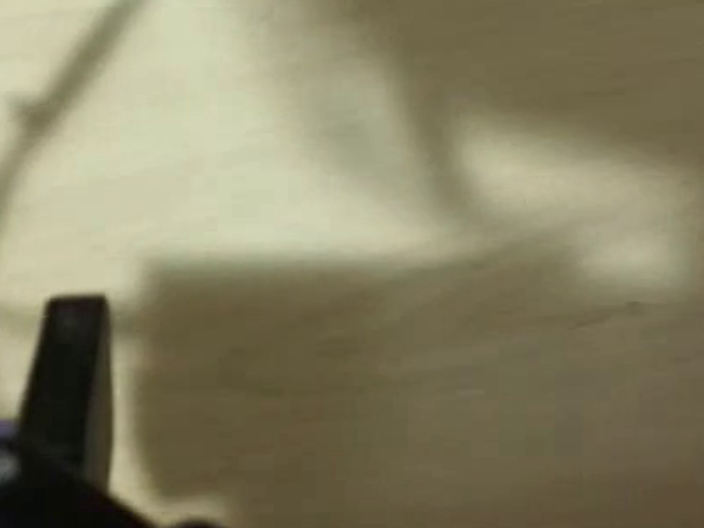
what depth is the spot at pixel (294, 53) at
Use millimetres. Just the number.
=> 472
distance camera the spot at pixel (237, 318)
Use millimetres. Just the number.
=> 514
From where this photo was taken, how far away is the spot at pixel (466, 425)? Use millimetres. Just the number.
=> 536
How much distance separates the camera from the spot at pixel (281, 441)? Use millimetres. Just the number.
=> 537
